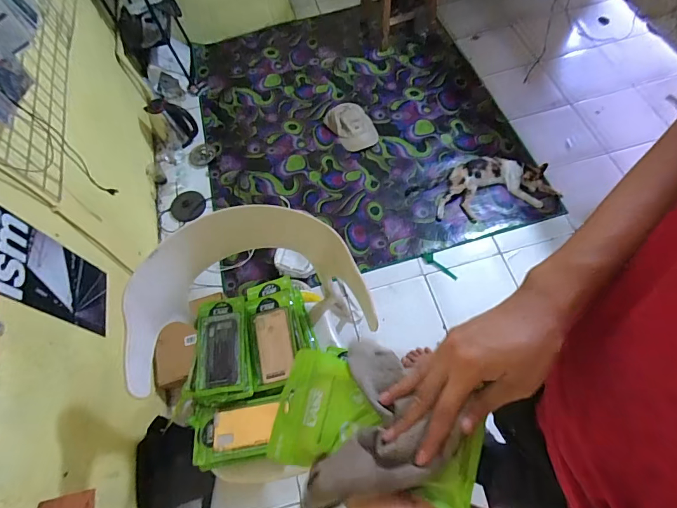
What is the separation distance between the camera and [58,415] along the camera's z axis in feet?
2.83

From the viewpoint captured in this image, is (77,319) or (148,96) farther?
(148,96)

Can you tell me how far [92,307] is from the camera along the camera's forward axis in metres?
1.06

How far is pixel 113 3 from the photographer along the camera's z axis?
1.69 metres

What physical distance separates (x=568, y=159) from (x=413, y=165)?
2.134 feet

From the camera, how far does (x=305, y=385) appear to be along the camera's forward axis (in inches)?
16.29

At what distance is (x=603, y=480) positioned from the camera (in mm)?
330

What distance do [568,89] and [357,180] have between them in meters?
1.10

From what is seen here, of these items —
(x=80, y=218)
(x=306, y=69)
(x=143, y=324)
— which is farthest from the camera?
(x=306, y=69)

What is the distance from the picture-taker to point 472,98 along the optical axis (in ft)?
6.06

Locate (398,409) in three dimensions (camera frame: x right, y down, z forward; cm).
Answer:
(5.4, 14.1, 35.8)

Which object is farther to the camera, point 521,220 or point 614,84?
point 614,84

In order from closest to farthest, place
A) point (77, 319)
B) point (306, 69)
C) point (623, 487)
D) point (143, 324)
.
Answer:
point (623, 487) → point (143, 324) → point (77, 319) → point (306, 69)

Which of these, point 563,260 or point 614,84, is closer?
point 563,260

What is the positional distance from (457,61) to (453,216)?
90.5cm

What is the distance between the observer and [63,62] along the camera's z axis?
1.22 m

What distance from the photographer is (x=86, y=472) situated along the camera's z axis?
0.88 metres

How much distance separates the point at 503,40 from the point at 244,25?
1.32m

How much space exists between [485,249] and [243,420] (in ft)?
3.46

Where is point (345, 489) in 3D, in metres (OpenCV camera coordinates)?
(0.005, 0.189, 0.318)

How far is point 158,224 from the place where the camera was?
64.56 inches

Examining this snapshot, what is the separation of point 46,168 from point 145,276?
526 millimetres

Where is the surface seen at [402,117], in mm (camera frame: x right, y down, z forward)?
(294, -628, 1825)
